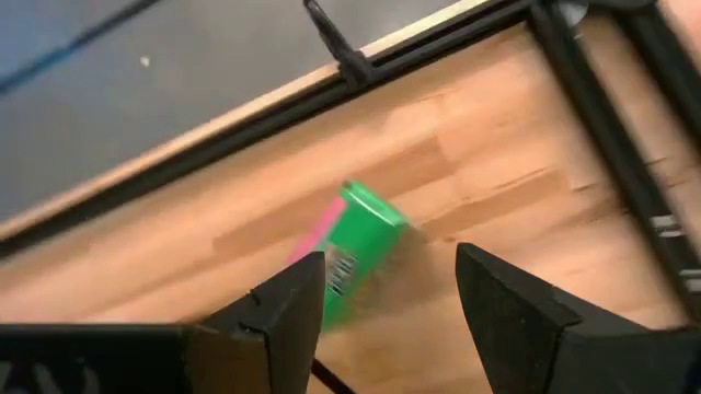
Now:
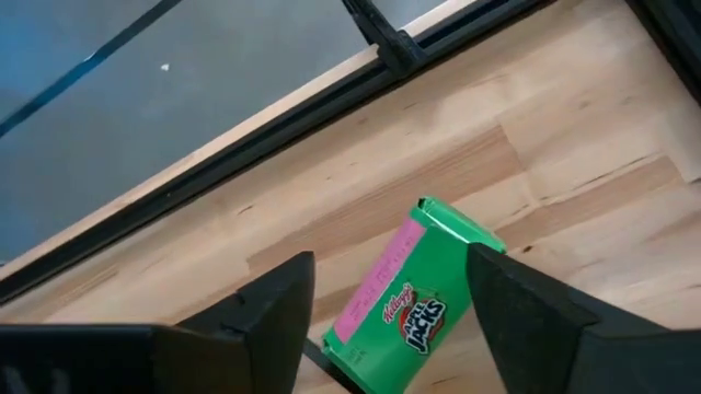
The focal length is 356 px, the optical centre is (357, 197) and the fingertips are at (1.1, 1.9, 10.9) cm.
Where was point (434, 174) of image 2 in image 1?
[379, 173]
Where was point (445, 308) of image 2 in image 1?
[357, 263]
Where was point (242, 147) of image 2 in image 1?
[217, 138]
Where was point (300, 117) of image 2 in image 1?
[268, 118]
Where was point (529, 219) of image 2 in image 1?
[452, 215]
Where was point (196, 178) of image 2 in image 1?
[170, 165]
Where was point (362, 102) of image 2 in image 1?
[322, 109]
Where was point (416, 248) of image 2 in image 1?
[341, 219]
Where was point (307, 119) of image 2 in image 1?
[273, 120]
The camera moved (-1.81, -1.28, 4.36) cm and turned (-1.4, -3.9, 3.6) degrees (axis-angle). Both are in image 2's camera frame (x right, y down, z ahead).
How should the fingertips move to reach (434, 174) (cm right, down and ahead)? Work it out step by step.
Same point in image 1: (379, 173)
Lens distortion: small
With the camera's turn undone = (379, 173) rotated by (1.4, 3.9, -3.6) degrees = (402, 162)
Parallax in x = 402 - 434 = -32 px
Pixels from centre = 402 - 357 = 45 px
Depth = (focal length × move right - pixels from centre × move ahead) / parallax = (356 × (-1.81) - 45 × 4.36) / (-32) = (-644.36 - 196.2) / (-32) = -840.56 / (-32) = 26.3 cm
Right of the camera = (x - centre x) × depth / focal length = (434 - 357) × 26.3 / 356 = 5.7 cm
Down from the camera = (y - centre y) × depth / focal length = (174 - 197) × 26.3 / 356 = -1.7 cm
From the fingertips = (right, down, depth) - fingertips = (5.7, -1.7, 26.3) - (1.1, 1.9, 10.9) = (4.6, -3.6, 15.4) cm
Would closing now pinch that exact spot? no
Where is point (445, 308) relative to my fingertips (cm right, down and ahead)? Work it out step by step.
Same point in image 1: (357, 263)
Lens distortion: small
With the camera's turn undone = (357, 263) rotated by (1.4, 3.9, -3.6) degrees = (385, 253)
Parallax in x = 385 - 445 = -60 px
Pixels from centre = 385 - 357 = 28 px
Depth = (focal length × move right - pixels from centre × move ahead) / parallax = (356 × (-1.81) - 28 × 4.36) / (-60) = (-644.36 - 122.08) / (-60) = -766.44 / (-60) = 12.8 cm
Right of the camera = (x - centre x) × depth / focal length = (445 - 357) × 12.8 / 356 = 3.2 cm
Down from the camera = (y - centre y) × depth / focal length = (308 - 197) × 12.8 / 356 = 4.0 cm
From the fingertips = (right, down, depth) - fingertips = (3.2, 4.0, 12.8) - (1.1, 1.9, 10.9) = (2.1, 2.1, 1.9) cm
Would closing now pinch that exact spot? no
